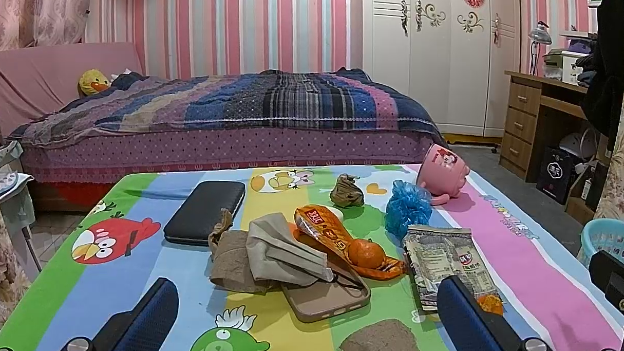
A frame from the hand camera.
Input: Would a gripper starting at the left edge of the image have less or more risk of hitting the tipped pink mug than one at the right edge? Format: JSON
Output: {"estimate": "less"}
Input: From the camera's perspective, is 'to the right of the black wallet' a wrong description of where the crumpled brown wad near (x=347, y=191) is? Format: JSON
Output: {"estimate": "no"}
Input: Hauling the grey snack wrapper near (x=447, y=263) over to the orange wrapper near (x=332, y=240), which side of the grey snack wrapper near (x=447, y=263) is the leading side, left or right? Format: JSON
Output: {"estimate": "left"}
Input: For a person facing the camera, which one is on their right, the black wallet or the orange wrapper near (x=332, y=240)? Format: JSON
Output: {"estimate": "the black wallet"}
